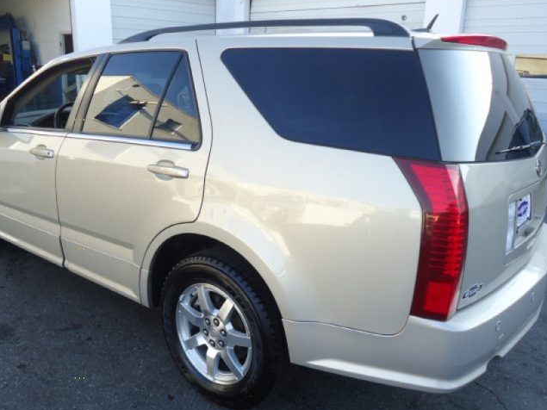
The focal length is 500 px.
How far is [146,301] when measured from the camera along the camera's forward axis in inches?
110

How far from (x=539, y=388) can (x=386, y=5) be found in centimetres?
1008

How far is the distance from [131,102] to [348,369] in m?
1.86

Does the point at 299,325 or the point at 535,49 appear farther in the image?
the point at 535,49

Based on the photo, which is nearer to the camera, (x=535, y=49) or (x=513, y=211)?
(x=513, y=211)

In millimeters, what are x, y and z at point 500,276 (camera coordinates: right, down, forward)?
(967, 307, 2185)

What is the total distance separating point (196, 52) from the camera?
256cm

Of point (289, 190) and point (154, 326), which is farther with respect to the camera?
point (154, 326)

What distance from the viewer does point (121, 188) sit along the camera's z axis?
2701 mm

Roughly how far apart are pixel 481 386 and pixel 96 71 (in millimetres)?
2918

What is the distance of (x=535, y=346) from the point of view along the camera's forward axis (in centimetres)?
326

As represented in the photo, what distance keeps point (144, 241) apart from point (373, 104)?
1.40 meters

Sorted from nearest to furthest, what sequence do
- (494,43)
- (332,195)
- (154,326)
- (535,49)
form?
(332,195) < (494,43) < (154,326) < (535,49)

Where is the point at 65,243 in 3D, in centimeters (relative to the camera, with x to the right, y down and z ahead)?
(-134, 25, 315)

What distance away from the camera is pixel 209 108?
2432mm

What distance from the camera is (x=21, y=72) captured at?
12227 millimetres

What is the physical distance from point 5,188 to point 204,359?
79.7 inches

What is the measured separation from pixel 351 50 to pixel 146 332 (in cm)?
217

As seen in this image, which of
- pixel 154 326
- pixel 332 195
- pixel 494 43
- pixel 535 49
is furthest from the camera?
pixel 535 49

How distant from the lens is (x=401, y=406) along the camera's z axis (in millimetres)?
2653

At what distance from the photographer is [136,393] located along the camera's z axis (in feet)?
8.57

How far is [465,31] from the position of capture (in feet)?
34.4

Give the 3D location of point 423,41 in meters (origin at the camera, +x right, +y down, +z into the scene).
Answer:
(0.59, -0.65, 2.02)
